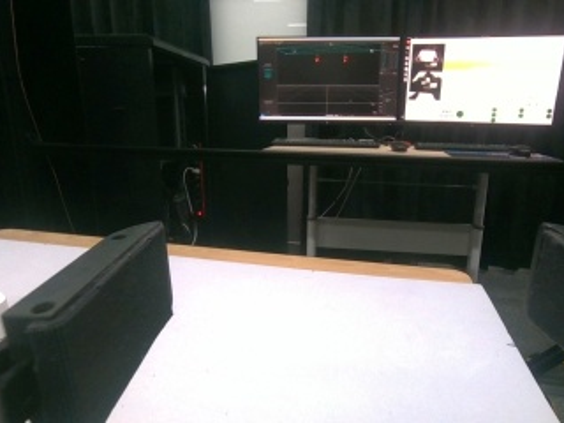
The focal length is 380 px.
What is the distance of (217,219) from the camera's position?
237.9cm

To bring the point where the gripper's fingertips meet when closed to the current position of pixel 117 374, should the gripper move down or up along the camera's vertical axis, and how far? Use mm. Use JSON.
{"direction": "down", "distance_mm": 22}

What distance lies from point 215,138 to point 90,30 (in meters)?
0.97

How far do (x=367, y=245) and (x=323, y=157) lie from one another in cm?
85.6

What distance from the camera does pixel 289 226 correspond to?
6.883ft

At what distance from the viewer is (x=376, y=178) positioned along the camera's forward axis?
234.9 centimetres

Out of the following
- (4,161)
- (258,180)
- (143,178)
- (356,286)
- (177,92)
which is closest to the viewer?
(356,286)

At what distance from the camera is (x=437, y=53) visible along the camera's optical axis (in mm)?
1650

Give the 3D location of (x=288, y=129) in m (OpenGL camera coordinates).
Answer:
(0.035, 0.421, -1.973)

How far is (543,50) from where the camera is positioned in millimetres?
1505

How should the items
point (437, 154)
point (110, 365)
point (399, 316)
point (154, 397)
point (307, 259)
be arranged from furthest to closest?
point (437, 154) → point (307, 259) → point (399, 316) → point (154, 397) → point (110, 365)

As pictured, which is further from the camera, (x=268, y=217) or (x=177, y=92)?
(x=268, y=217)

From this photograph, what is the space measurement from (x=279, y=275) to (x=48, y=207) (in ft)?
4.85

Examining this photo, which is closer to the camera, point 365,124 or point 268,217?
point 365,124

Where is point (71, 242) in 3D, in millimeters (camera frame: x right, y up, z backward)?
(-354, -52, -665)

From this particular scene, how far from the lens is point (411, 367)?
28.9cm

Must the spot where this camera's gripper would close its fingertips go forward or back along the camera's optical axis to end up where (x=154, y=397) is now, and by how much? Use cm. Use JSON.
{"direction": "forward", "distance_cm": 15.1}

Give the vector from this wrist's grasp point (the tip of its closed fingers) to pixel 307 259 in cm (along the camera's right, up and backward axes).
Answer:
(3.0, -7.8, -55.4)

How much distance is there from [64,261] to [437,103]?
164.3cm

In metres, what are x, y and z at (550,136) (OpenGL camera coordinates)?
(1.527, 0.426, -2.074)

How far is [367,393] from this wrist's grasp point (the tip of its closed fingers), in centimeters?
19.8

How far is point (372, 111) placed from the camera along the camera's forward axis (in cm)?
178.0

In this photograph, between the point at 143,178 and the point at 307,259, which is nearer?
the point at 307,259

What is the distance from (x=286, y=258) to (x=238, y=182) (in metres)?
1.60

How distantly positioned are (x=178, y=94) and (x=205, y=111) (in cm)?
44.4

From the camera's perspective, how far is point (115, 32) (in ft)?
7.77

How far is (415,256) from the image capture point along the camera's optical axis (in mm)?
1897
